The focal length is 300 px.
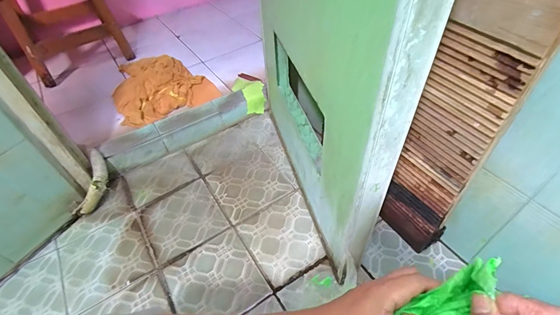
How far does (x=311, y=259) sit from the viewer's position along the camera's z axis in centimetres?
71.9

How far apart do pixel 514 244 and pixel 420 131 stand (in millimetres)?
275

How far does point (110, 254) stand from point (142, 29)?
1226 mm

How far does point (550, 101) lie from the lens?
41.7cm

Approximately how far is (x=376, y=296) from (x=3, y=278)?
36.49 inches

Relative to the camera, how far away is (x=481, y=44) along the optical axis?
40.1cm

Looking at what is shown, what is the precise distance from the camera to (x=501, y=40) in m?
0.376

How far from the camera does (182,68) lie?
126.9cm

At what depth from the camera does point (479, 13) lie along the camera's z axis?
0.380m

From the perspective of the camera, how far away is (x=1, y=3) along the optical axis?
1.144 meters

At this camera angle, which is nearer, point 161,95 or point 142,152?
point 142,152

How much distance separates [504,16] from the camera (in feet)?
1.178

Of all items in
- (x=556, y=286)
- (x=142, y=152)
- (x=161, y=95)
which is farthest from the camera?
(x=161, y=95)

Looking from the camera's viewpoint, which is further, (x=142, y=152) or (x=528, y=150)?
(x=142, y=152)

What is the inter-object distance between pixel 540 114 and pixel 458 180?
0.152m

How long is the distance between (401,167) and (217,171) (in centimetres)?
53.9

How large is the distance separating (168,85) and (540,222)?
3.781 ft

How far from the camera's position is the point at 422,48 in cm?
26.4

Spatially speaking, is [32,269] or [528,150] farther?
[32,269]

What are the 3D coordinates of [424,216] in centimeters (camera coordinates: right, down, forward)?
(30.6, 12.6, 64.2)

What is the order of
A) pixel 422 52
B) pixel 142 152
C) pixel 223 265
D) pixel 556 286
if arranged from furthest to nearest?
pixel 142 152
pixel 223 265
pixel 556 286
pixel 422 52

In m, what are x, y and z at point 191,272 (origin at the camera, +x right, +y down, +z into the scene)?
(-0.213, 0.275, 0.724)

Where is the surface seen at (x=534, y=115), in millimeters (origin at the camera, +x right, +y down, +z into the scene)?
(370, -61, 440)
